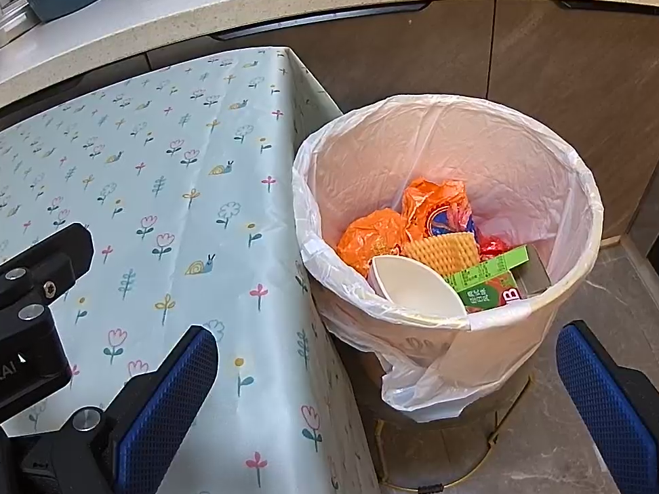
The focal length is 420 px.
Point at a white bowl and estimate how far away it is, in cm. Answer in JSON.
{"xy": [406, 282], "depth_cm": 29.9}
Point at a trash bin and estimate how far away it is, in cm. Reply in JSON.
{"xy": [530, 190], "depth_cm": 40.2}
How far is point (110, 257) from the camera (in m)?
0.26
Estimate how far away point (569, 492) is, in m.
0.69
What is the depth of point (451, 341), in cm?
25.3
